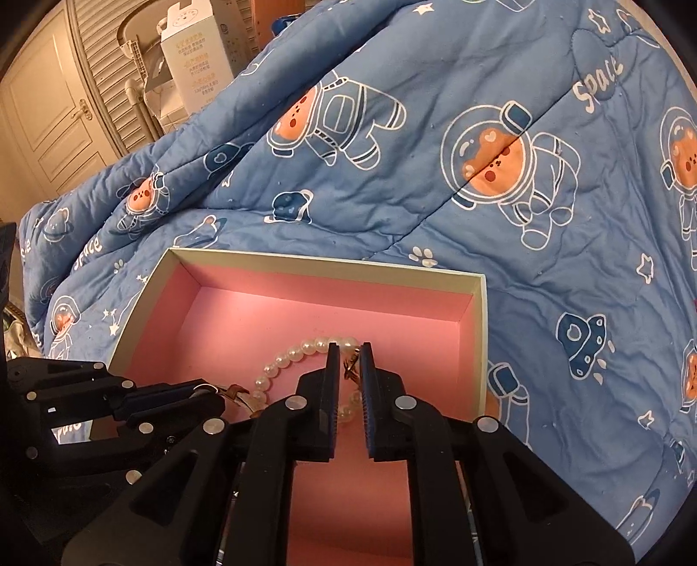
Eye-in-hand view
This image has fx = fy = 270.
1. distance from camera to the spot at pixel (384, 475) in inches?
4.3
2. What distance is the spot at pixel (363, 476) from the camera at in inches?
4.3
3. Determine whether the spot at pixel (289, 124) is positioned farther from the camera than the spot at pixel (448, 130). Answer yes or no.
yes
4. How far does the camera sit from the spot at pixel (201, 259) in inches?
6.3
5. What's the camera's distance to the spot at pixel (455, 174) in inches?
6.2
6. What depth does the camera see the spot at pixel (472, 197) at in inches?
6.2
